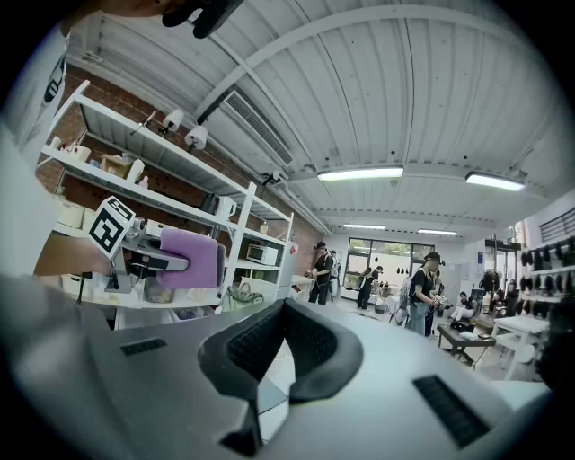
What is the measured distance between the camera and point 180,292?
101.2cm

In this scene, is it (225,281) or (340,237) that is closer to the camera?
(225,281)

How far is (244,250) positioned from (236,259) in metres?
0.859

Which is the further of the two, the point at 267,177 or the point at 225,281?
the point at 267,177

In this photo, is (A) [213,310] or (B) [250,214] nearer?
(A) [213,310]

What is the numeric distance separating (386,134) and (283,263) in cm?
244.3

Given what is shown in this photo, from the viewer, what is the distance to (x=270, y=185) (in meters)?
2.561

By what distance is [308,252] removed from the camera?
15.430ft

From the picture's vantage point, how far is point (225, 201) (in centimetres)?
134.6

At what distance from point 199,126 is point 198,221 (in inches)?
43.94

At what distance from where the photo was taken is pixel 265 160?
6.221ft

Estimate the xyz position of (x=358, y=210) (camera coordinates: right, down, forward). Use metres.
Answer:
(2.023, -0.657, 3.604)

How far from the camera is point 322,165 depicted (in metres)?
2.233

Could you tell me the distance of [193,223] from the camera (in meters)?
1.554

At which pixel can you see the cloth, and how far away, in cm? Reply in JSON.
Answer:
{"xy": [203, 261], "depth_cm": 26.7}

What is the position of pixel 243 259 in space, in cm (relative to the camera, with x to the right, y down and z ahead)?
(-74.2, 43.8, 224.6)

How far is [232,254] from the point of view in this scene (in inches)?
55.49

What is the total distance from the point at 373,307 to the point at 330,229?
10.856 feet
